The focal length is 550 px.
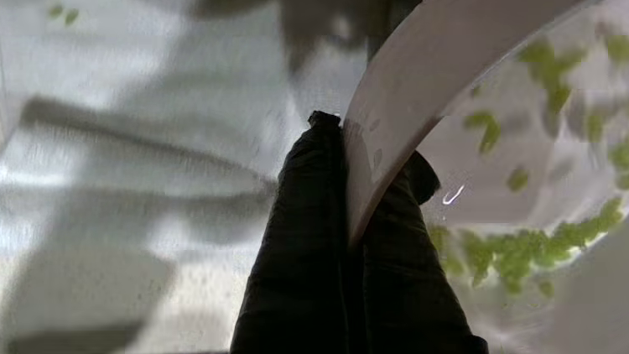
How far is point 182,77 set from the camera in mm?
295

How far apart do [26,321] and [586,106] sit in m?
0.32

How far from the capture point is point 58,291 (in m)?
0.32

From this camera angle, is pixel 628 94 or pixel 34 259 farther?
pixel 34 259

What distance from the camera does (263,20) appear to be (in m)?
0.30

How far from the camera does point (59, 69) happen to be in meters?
0.27

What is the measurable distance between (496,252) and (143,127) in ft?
0.67

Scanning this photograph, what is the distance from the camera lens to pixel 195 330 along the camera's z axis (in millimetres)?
368

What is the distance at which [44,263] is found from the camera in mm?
313

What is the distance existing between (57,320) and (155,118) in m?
0.14

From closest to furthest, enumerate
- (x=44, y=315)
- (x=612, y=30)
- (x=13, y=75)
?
1. (x=612, y=30)
2. (x=13, y=75)
3. (x=44, y=315)

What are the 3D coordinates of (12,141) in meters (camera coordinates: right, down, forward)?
(-0.157, -0.018, 0.279)

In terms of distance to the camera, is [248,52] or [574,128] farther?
[248,52]

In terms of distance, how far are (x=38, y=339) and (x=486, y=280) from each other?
0.940 feet

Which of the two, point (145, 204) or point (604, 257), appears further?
point (145, 204)

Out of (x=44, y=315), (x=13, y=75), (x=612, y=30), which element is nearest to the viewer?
(x=612, y=30)

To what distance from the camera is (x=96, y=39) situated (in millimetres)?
275

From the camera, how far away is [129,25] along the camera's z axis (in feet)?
0.91

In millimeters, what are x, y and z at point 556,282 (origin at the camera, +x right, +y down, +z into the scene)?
(74, 33, 173)

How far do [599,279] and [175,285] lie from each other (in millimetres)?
251

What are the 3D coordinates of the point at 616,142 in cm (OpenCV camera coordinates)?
(8.2, -0.9, 15.6)

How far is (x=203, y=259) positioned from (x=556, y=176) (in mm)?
236

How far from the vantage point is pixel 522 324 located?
0.17 metres
